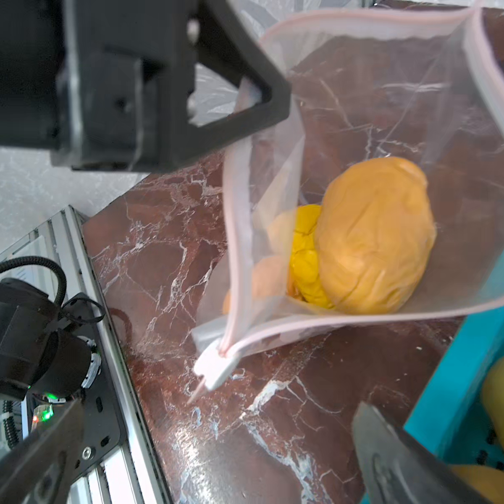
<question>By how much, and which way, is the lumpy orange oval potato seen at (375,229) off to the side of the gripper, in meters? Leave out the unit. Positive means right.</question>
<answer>+0.085</answer>
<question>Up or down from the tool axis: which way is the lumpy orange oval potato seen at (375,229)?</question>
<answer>up</answer>
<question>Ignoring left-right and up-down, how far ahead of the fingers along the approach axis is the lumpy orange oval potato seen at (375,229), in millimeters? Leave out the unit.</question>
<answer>80</answer>
